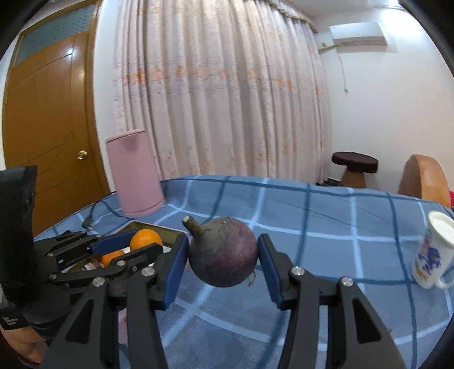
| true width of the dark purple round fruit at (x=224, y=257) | 4.4 centimeters |
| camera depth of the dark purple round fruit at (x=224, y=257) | 9.6 centimeters |
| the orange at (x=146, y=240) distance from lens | 15.9 centimeters |
